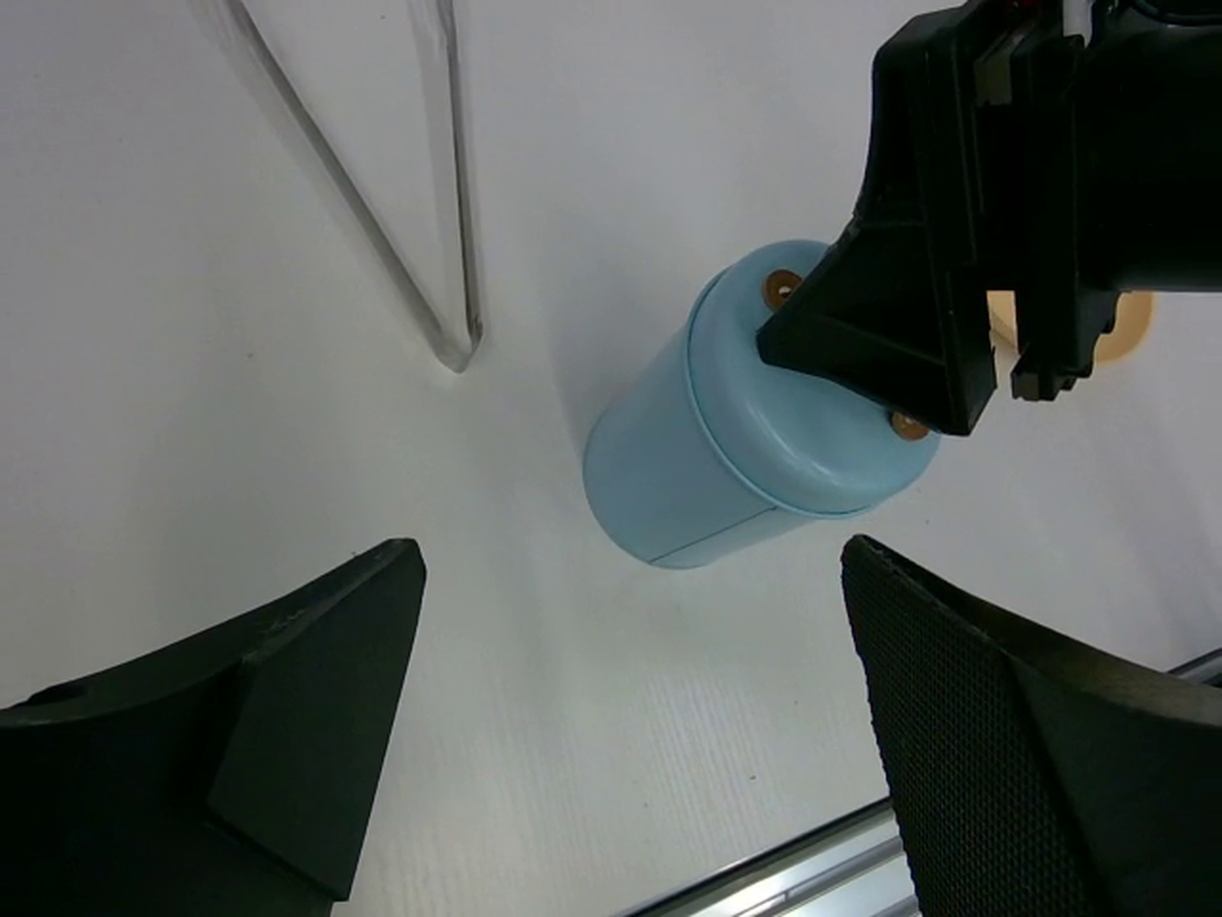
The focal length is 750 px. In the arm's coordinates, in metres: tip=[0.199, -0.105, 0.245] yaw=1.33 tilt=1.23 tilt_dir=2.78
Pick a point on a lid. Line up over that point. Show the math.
Lid: at (812, 444)
Where the gripper would land: (471, 654)
Offset right in the picture ~ 0.091 m
Offset up in the picture ~ 0.060 m
Picture right, in the arm's axes = (cos(yaw), sin(yaw)) = (cos(1.33), sin(1.33)) = (0.238, 0.971)
Picture up, in the arm's axes = (-sin(yaw), cos(yaw)) = (-0.971, 0.238)
Move = offset right * picture right + offset up * picture up = 0.091 * (0.238, 0.971) + 0.060 * (-0.971, 0.238) = (-0.037, 0.103) m
Target = tip + move = (0.199, -0.105) + (-0.037, 0.103) = (0.162, -0.002) m
Distance to move = sqrt((-0.037)**2 + 0.103**2) = 0.109 m
Lined up before the move (within 0.02 m)? 0.109 >= 0.02, so no
